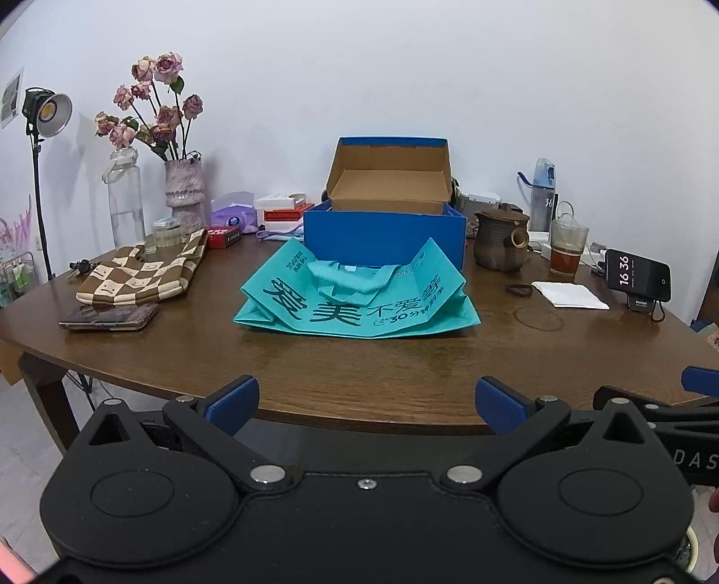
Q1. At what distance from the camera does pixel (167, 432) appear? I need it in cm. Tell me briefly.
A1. Pixel (167, 432) sits 7.6 cm from the camera.

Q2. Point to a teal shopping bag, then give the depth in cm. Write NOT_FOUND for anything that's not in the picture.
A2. (355, 296), 44.2 cm

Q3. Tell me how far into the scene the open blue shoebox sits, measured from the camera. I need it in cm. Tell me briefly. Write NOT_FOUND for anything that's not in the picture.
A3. Seen from the camera, the open blue shoebox lies at a depth of 56.2 cm.

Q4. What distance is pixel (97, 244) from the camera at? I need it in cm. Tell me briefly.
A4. From where the picture was taken, pixel (97, 244) is about 110.0 cm away.

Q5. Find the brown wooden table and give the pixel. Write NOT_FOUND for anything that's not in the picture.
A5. (360, 377)

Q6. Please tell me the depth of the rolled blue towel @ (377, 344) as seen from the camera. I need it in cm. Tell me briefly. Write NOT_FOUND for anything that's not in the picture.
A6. NOT_FOUND

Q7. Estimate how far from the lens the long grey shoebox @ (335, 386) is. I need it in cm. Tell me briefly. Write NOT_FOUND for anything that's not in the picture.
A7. NOT_FOUND

